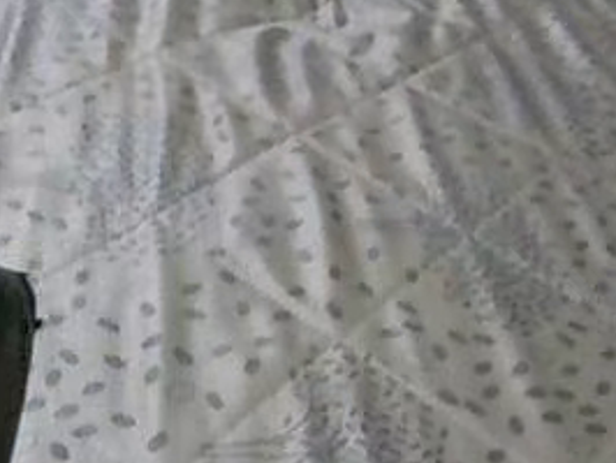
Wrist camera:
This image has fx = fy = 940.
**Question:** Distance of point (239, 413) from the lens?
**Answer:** Roughly 333 millimeters

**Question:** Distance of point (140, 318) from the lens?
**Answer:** Roughly 357 millimeters

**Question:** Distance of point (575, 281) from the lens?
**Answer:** Roughly 426 millimeters

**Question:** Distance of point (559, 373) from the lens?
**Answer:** Roughly 377 millimeters

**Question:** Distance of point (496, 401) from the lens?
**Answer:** Roughly 360 millimeters

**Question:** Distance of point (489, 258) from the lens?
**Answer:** Roughly 427 millimeters

